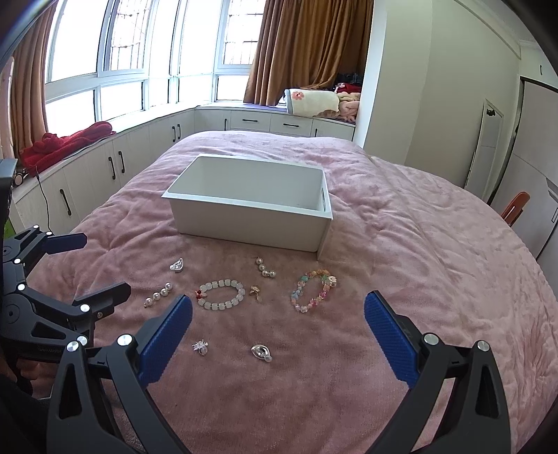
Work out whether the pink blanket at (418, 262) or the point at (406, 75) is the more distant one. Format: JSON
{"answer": "point at (406, 75)"}
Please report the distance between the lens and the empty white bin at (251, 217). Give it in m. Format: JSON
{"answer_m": 0.353}
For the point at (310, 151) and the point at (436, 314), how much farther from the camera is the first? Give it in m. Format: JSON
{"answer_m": 0.518}
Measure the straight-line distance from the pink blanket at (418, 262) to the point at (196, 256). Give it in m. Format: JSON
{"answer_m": 0.404}
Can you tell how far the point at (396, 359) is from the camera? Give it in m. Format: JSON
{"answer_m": 0.072}
